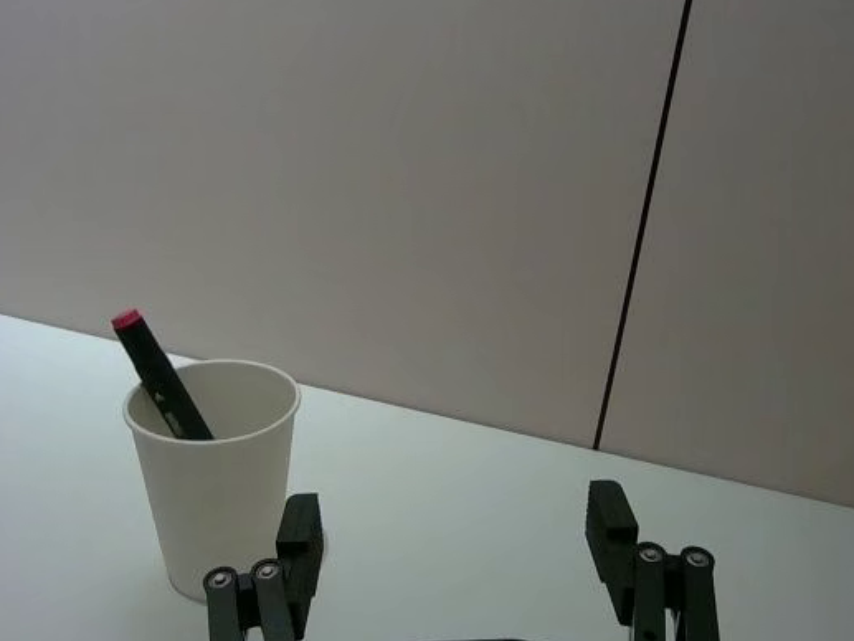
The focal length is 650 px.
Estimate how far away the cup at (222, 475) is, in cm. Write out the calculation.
Actual size ≈ 7.2 cm
Opposite edges: (147, 496), (290, 457)
Size in the image = √((290 - 147)² + (496 - 457)²) = 148 px
Depth = focal length × actual size / size in the image = 650 × 7.2 / 148 = 31.6 cm
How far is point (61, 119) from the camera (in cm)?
55.9
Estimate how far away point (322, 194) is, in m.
0.52
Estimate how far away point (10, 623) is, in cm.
33.4
